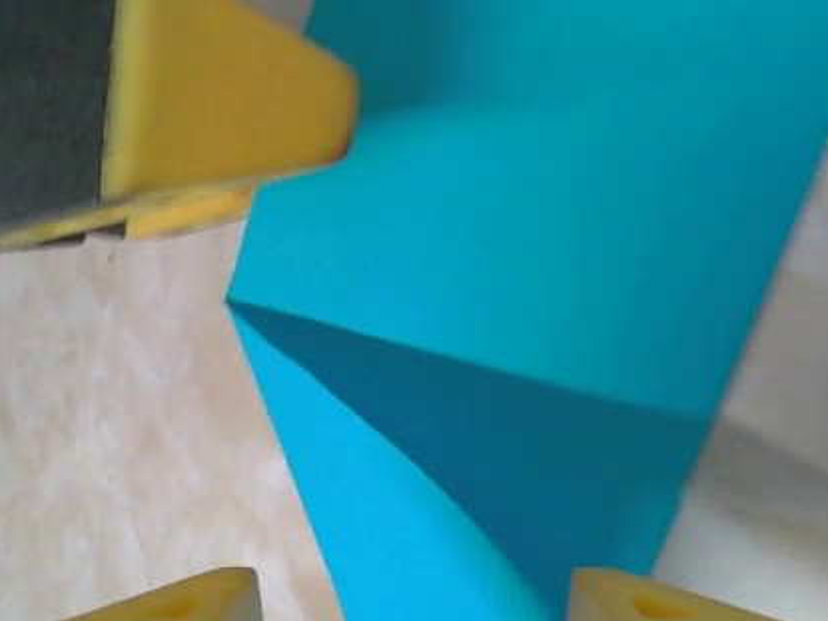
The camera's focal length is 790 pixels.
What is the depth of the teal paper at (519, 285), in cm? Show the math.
Actual size ≈ 9.1 cm
Opposite edges: (278, 185), (730, 372)
Apparent size = √((730 − 278)² + (372 − 185)²) = 489 px
Distance from the camera = focal length × actual size / apparent size = 790 × 9.1 / 489 = 14.7 cm
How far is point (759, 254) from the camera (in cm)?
12.7
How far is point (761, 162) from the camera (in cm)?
12.7
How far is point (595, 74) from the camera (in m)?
0.136
